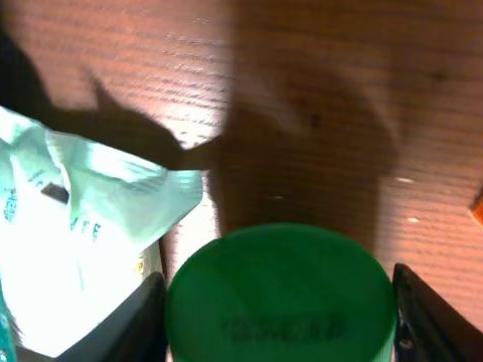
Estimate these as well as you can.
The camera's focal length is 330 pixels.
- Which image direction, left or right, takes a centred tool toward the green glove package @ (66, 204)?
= left
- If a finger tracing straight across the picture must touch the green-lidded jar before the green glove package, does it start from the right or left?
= right
